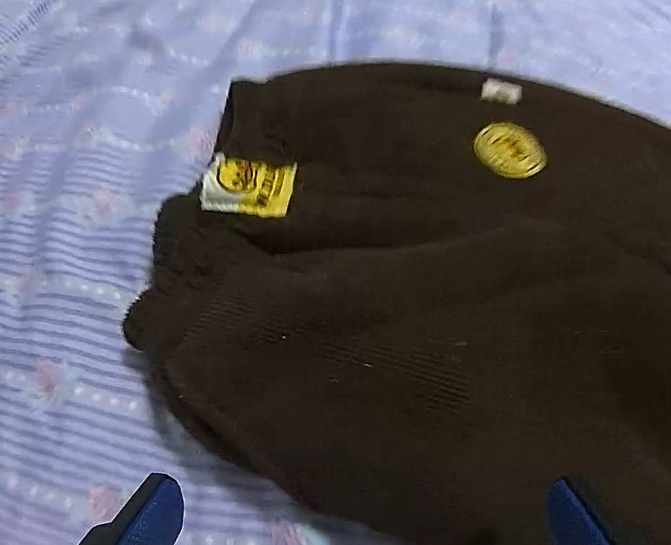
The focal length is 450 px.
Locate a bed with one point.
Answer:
(95, 6)

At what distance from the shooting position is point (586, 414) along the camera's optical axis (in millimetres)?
140

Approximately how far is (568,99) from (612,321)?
19.0 centimetres

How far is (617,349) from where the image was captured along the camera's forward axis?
5.77 inches

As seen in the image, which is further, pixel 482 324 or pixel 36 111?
pixel 36 111

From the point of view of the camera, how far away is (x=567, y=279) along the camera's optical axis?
0.156 m

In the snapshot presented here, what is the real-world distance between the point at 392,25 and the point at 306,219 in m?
0.249

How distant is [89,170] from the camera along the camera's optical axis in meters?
0.234

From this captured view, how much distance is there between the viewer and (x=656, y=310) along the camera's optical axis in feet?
0.482

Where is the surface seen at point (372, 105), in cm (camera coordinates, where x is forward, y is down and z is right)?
(23.2, -9.3, 1.9)

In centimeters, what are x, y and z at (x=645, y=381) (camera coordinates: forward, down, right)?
(14.2, 3.8, 12.3)

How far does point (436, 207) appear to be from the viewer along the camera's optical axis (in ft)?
0.637

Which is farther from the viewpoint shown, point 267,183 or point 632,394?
point 267,183

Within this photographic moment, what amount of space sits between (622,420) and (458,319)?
7.9 cm

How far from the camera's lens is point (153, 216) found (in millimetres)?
218

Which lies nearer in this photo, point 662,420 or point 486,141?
point 662,420

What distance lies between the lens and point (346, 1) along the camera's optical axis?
1.160 feet

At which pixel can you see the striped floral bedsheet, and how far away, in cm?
(66, 310), 18.8 cm

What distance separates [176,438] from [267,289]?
0.238ft
